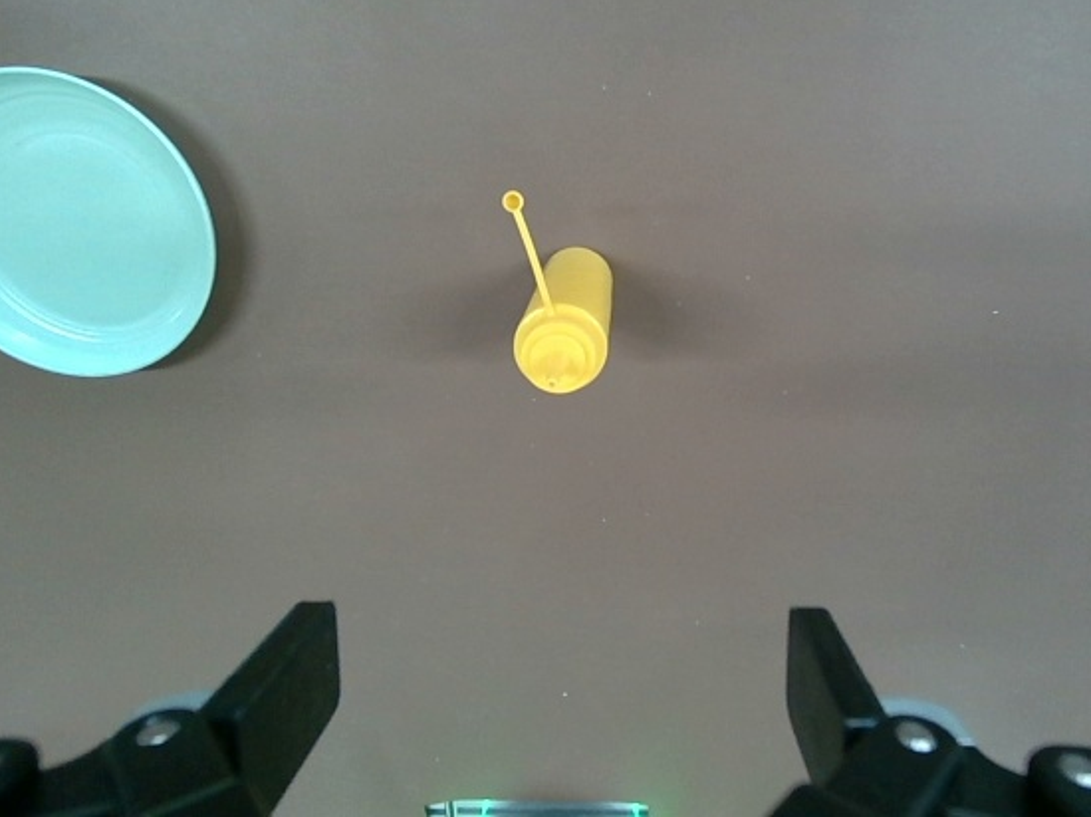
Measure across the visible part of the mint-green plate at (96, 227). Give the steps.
Actual span ≈ 19.1 cm
Opposite edges: (98, 88), (98, 375)
Span in the image = 375 − 88 = 287 px
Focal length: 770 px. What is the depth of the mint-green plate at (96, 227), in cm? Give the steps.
Depth = focal length × actual span / span in the image = 770 × 19.1 / 287 = 51.2 cm
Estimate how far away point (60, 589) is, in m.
0.61
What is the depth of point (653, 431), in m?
0.55
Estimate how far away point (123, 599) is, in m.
0.61
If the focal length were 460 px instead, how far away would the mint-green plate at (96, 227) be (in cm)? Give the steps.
Depth = focal length × actual span / span in the image = 460 × 19.1 / 287 = 30.6 cm
